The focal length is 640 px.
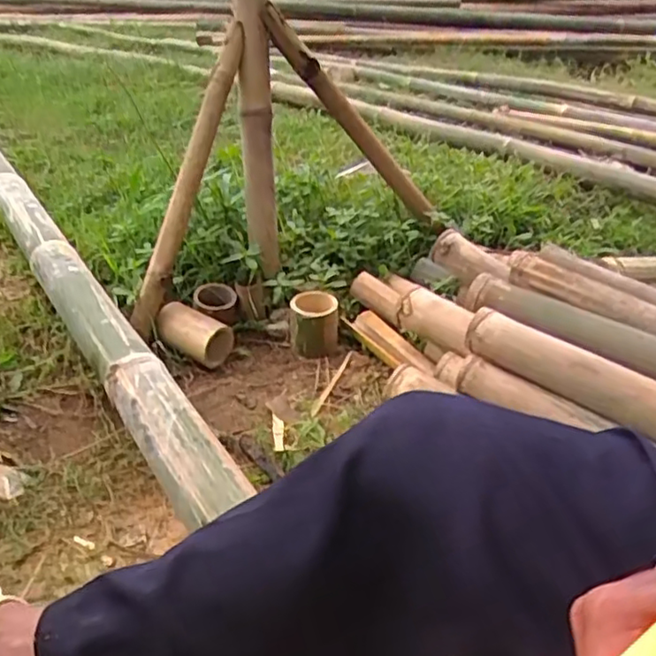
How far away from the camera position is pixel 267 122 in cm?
102.9

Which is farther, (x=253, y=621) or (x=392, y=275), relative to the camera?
(x=392, y=275)

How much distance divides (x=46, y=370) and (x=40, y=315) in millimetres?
116

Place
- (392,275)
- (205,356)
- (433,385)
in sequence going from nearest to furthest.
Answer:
(433,385) < (205,356) < (392,275)

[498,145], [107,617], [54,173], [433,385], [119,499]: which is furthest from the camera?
[498,145]

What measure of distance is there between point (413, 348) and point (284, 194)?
0.453 metres

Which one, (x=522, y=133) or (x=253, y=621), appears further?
(x=522, y=133)

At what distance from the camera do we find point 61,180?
149.6 cm

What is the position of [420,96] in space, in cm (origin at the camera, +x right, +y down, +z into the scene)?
(31.8, -79.6, 220.5)

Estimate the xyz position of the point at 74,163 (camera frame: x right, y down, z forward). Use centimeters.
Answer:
(-64.2, -41.8, 160.5)

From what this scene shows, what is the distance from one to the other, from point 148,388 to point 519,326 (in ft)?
1.638

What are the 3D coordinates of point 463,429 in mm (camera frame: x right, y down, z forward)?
(106, 79, 501)

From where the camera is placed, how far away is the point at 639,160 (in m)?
1.766

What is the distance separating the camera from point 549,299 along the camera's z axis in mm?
958

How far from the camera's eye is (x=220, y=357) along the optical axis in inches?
42.53

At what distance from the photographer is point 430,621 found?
1.566 ft

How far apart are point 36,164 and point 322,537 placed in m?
1.484

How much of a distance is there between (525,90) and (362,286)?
144.2 cm

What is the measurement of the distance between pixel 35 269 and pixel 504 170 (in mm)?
1128

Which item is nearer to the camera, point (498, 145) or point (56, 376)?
point (56, 376)

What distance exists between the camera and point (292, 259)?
47.76 inches

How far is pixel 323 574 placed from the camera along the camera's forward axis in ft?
1.581

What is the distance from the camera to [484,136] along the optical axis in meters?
1.862
